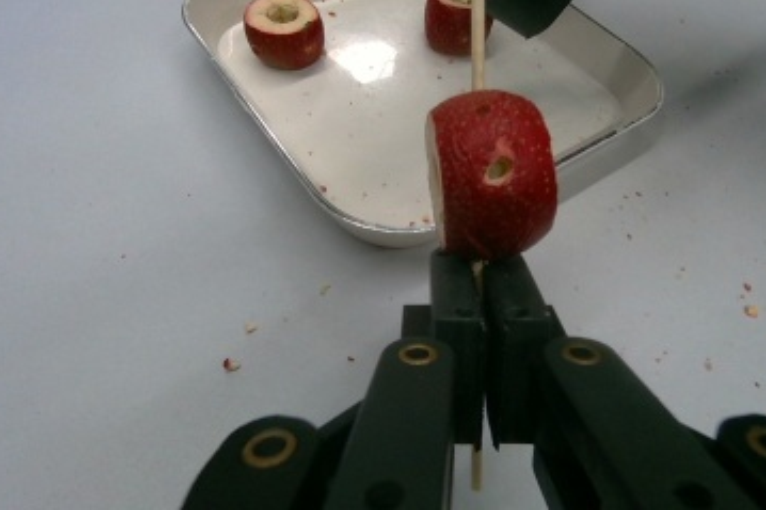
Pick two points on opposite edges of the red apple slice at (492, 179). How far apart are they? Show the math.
Actual span ≈ 3.0 cm
Edge pixels: (480, 90), (504, 257)
Span in the image = √((504 - 480)² + (257 - 90)²) = 169 px
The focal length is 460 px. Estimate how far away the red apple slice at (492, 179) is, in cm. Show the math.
Depth = focal length · actual span / span in the image = 460 · 3.0 / 169 = 8.2 cm
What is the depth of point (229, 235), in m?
0.143
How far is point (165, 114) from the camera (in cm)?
16.8
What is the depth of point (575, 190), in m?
0.171
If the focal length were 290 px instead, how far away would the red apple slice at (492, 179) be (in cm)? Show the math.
Depth = focal length · actual span / span in the image = 290 · 3.0 / 169 = 5.1 cm
